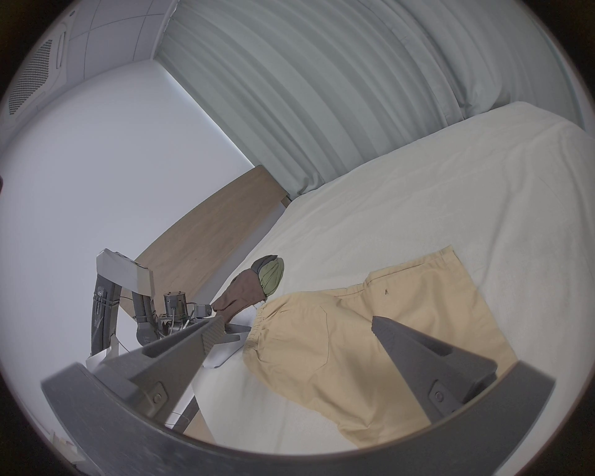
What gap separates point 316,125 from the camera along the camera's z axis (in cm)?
97.2

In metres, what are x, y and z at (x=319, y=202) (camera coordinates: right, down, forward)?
(0.136, -0.222, 0.962)

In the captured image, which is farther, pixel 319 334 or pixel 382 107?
pixel 382 107

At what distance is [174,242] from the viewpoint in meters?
0.835

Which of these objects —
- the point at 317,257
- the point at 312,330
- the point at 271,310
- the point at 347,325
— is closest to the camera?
the point at 347,325

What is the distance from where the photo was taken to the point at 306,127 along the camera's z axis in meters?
1.049

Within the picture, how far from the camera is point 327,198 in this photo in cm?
92.6

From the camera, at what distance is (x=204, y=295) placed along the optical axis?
86.6 centimetres

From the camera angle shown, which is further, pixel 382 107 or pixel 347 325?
pixel 382 107

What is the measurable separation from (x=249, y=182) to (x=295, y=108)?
2.245 ft

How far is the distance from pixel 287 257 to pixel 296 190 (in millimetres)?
904

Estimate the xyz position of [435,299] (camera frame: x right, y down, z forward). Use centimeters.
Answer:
(20.2, 8.8, 18.0)

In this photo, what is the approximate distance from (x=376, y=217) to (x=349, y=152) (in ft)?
2.650

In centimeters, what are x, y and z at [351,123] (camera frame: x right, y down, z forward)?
(35.8, -75.7, 88.6)

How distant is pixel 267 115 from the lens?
1071 millimetres

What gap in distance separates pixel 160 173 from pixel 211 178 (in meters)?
0.387

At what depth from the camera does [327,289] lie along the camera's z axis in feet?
1.224

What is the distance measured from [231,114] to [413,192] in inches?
58.44

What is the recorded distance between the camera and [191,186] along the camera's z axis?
1.019 metres

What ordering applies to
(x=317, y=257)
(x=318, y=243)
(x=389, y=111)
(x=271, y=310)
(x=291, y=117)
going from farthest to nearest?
(x=291, y=117)
(x=389, y=111)
(x=318, y=243)
(x=317, y=257)
(x=271, y=310)

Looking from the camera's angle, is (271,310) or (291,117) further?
(291,117)

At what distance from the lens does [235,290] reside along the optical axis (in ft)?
1.980

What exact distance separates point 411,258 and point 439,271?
2.73 inches
